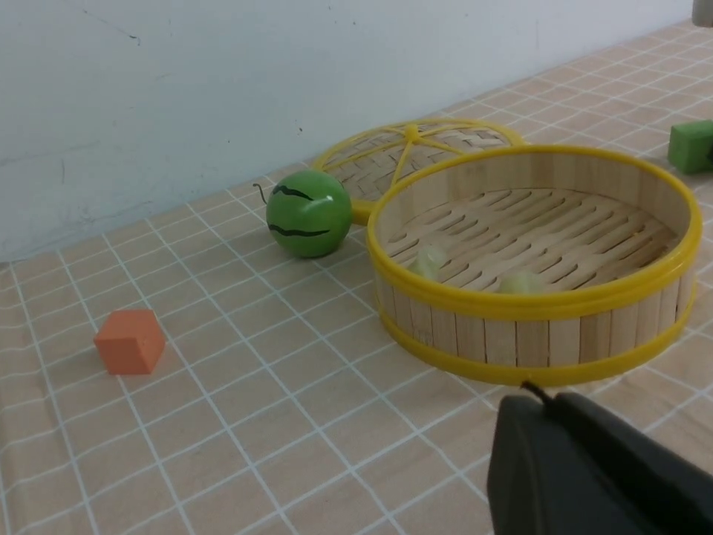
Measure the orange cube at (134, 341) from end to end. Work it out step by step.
Physical span ≈ 5.4 cm
Endpoints: (93, 341), (165, 341)
Span in the image = 165 − 93 = 72 px
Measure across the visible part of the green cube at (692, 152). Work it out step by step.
Physical span ≈ 4.5 cm
Endpoints: (692, 174), (694, 122)
Span in the image = √((694 − 692)² + (174 − 122)²) = 52 px
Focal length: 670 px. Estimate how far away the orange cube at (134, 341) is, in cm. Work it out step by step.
Distance from the camera = focal length × physical span / span in the image = 670 × 5.4 / 72 = 50.3 cm
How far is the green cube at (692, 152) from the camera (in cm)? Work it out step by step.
Distance from the camera = focal length × physical span / span in the image = 670 × 4.5 / 52 = 58.0 cm
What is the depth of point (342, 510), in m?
0.371
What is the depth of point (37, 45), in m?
0.633
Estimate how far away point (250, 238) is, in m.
0.656
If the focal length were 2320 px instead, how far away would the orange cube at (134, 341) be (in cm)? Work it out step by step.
Distance from the camera = focal length × physical span / span in the image = 2320 × 5.4 / 72 = 174.0 cm
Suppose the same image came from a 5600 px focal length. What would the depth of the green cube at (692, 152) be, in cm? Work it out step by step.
Distance from the camera = focal length × physical span / span in the image = 5600 × 4.5 / 52 = 484.6 cm
